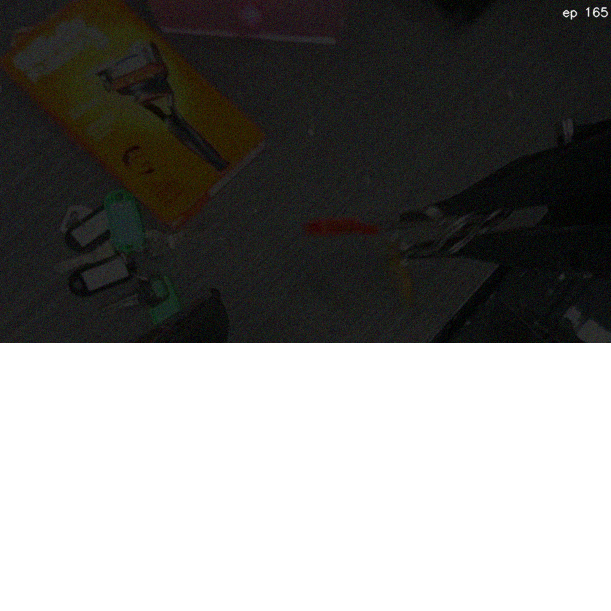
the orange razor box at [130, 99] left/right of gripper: left
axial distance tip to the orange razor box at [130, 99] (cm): 26
